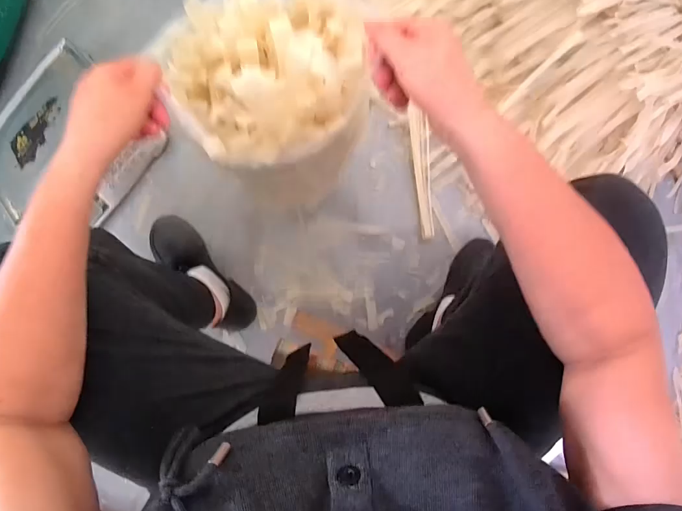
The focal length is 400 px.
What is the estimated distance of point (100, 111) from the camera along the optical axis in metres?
0.229

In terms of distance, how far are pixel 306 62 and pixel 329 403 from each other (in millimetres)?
289

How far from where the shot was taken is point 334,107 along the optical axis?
32.0 cm

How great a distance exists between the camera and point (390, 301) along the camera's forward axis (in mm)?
724

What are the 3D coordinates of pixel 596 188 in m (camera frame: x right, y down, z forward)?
(0.248, -0.060, 0.322)

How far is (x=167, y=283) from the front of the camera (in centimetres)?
48.9

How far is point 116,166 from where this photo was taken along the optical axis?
2.098 ft

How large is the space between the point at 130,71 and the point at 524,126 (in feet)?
2.323

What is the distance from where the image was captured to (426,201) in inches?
28.73

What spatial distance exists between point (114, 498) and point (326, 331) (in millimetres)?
483

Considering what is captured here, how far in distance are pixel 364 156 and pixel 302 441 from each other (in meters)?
0.580

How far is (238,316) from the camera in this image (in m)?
0.651

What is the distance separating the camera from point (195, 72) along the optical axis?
34.2cm

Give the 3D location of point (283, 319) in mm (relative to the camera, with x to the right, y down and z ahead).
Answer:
(-103, 116, 705)

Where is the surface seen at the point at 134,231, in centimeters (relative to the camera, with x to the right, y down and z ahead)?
(-39.6, -4.4, 69.4)

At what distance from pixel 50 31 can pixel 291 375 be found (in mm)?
916

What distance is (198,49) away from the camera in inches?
12.98
